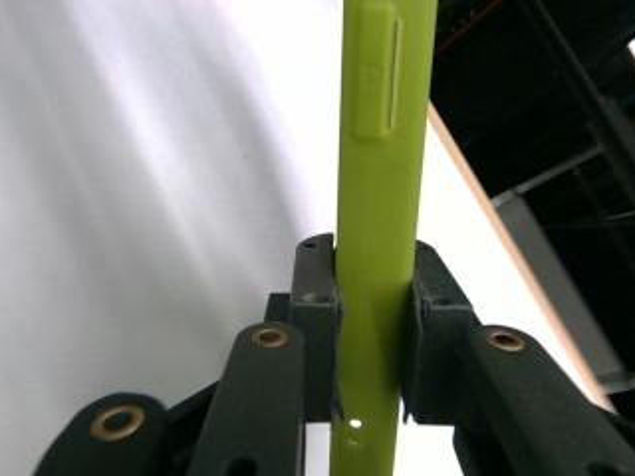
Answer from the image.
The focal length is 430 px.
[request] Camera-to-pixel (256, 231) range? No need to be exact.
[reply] 0.2 m
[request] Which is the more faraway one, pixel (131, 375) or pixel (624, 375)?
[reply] pixel (624, 375)
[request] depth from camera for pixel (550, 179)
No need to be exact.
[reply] 1.4 m
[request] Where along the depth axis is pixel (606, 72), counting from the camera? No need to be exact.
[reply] 1.2 m
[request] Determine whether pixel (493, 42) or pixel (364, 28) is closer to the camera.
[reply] pixel (364, 28)
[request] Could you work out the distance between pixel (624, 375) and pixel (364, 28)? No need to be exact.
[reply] 1.8 m
